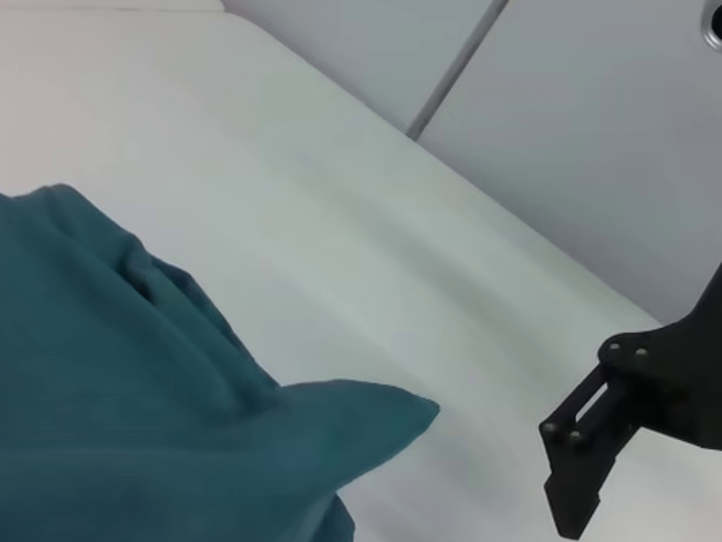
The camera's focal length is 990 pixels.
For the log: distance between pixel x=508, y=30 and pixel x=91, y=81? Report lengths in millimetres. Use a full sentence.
Taking depth into account, pixel x=508, y=30 and pixel x=91, y=81 are 352 millimetres apart.

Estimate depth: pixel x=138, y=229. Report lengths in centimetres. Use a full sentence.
Looking through the camera, pixel x=138, y=229 is about 45.5 centimetres away.

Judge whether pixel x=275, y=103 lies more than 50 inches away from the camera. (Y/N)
N

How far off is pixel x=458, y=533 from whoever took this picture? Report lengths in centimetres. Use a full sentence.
The distance between the lens and pixel x=458, y=533 is 40.3 centimetres.

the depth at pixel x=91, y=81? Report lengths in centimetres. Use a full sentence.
Pixel x=91, y=81 sits 56.1 centimetres from the camera.

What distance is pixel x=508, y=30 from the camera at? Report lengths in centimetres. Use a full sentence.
Pixel x=508, y=30 is at a depth of 77.4 centimetres.

